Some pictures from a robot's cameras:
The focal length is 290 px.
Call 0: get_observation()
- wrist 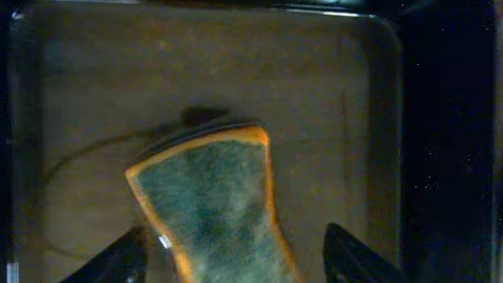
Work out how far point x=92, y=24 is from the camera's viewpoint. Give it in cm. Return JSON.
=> {"answer_cm": 12.2}
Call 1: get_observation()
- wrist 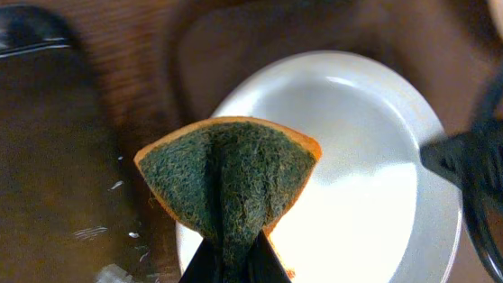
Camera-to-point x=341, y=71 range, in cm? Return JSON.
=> {"answer_cm": 19.1}
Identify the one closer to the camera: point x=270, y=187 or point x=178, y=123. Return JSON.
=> {"answer": "point x=270, y=187"}
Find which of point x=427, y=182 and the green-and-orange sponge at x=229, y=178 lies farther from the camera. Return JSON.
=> {"answer": "point x=427, y=182"}
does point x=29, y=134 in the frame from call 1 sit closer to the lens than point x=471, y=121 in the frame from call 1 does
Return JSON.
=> {"answer": true}
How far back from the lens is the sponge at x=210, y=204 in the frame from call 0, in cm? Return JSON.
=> {"answer_cm": 10.4}
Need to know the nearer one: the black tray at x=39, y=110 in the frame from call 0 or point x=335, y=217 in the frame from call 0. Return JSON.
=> {"answer": "black tray at x=39, y=110 in the frame from call 0"}
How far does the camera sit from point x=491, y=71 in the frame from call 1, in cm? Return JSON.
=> {"answer_cm": 23.0}
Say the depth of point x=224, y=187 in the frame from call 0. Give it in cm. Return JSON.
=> {"answer_cm": 10.5}
